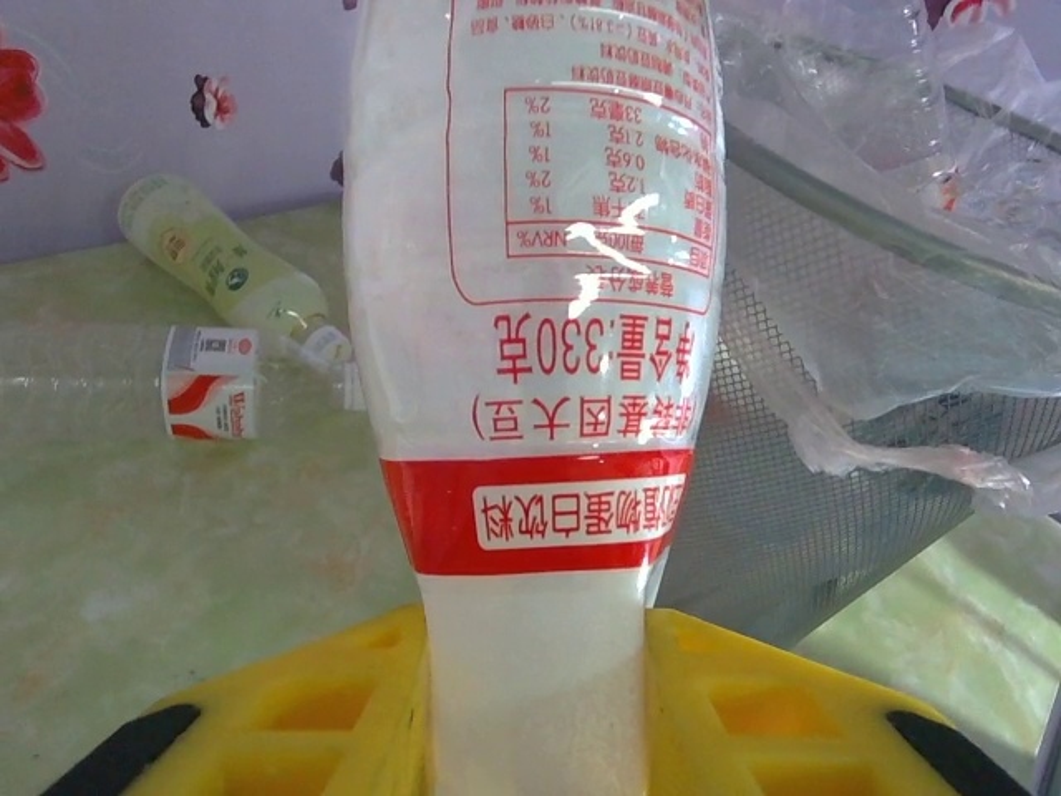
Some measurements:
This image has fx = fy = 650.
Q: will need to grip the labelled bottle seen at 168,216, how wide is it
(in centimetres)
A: 5.3
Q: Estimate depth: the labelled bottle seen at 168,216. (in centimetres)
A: 47.2
